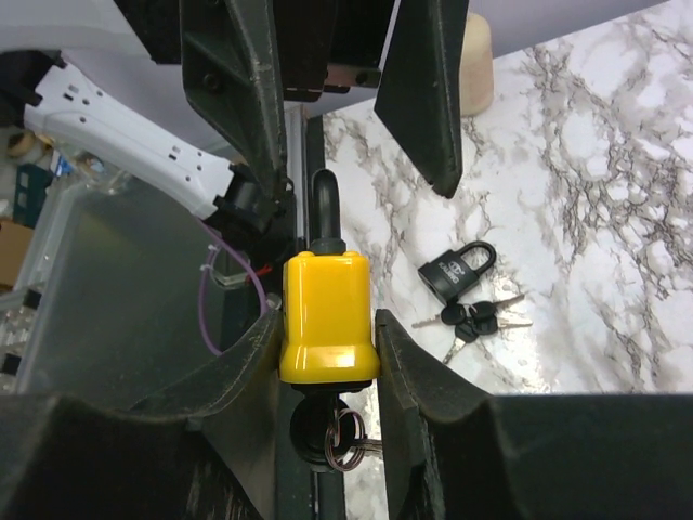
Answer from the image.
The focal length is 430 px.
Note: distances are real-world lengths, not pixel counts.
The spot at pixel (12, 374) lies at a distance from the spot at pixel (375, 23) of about 785 mm.
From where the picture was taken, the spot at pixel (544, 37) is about 669 mm away.
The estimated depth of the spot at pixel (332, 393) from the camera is 121 mm.
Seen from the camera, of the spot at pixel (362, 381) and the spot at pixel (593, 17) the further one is the spot at pixel (593, 17).
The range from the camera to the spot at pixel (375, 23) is 192 mm.
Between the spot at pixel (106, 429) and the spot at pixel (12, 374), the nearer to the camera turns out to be the spot at pixel (106, 429).
